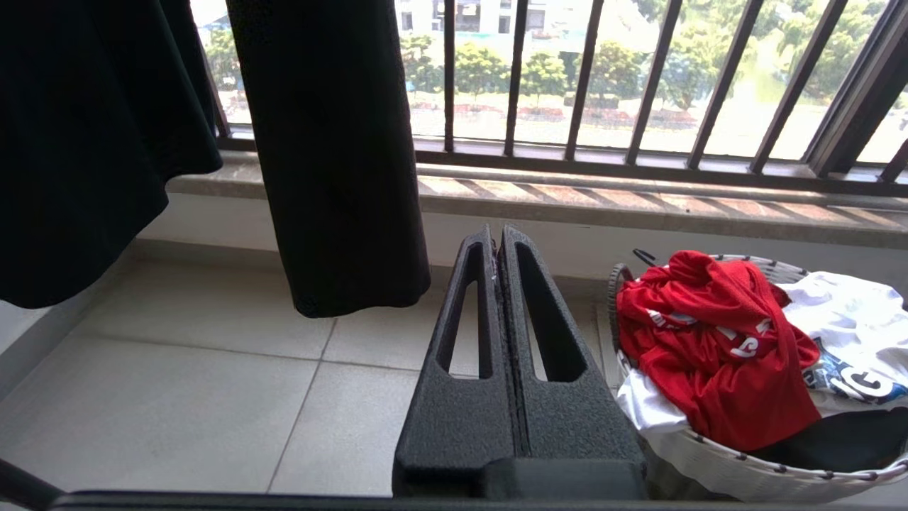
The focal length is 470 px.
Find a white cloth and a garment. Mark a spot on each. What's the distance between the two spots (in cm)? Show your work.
White cloth: pixel (846, 311), depth ≈ 60.4 cm
Garment: pixel (711, 339), depth ≈ 51.8 cm
Difference in the image plane ≈ 23.0 cm
Depth difference = 60.4 − 51.8 = 8.6 cm
Distance = √(difference in the image plane² + depth difference²) = √(23.0² + 8.6²) = 24.6 cm
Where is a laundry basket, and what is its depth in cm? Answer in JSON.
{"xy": [698, 470], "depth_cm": 54.8}
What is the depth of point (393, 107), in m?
0.302
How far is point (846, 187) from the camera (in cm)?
90.4
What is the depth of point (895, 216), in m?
0.897
